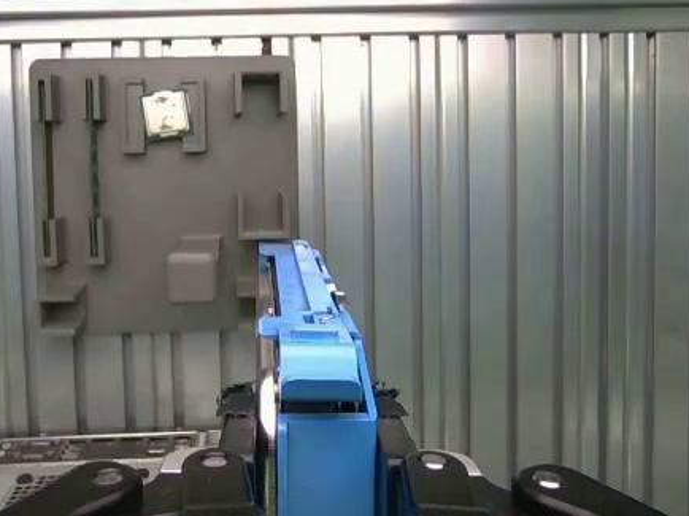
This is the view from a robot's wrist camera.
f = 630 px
The true width of the grey parts tray is 8.1 inches.
Relative to the camera, the grey parts tray sits at a depth of 19.4 inches.
